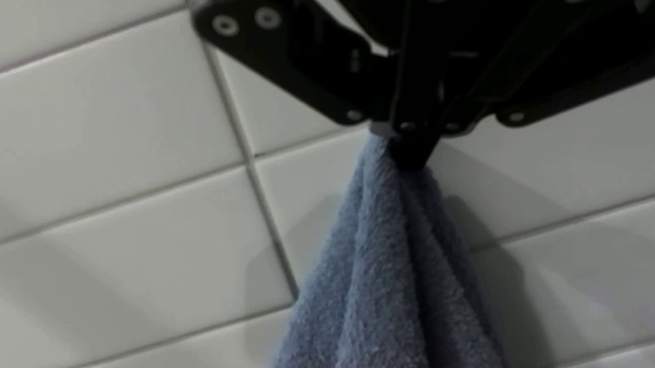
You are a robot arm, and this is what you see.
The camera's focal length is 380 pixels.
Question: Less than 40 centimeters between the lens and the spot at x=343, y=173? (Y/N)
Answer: Y

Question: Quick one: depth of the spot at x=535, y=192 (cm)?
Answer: It's 15.7 centimeters away.

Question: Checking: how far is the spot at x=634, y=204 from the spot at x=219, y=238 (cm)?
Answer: About 17.9 centimeters apart.

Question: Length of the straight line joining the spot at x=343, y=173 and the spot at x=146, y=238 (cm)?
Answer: It comes to 9.5 centimeters.

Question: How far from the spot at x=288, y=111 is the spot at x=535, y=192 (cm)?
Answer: It comes to 10.8 centimeters.

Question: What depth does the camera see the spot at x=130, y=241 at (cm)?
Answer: Estimated at 17.1 centimeters.

